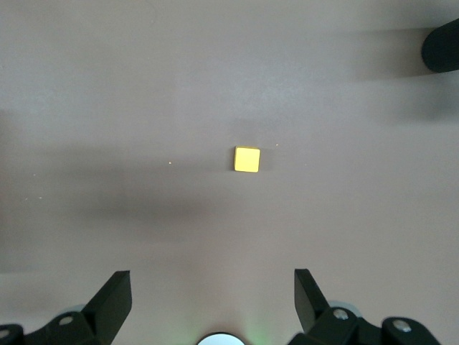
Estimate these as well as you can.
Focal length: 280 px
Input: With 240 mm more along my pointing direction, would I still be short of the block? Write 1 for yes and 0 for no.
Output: 1
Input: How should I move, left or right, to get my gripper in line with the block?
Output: Right.
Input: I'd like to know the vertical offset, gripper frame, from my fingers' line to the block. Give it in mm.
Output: Up: 40 mm.
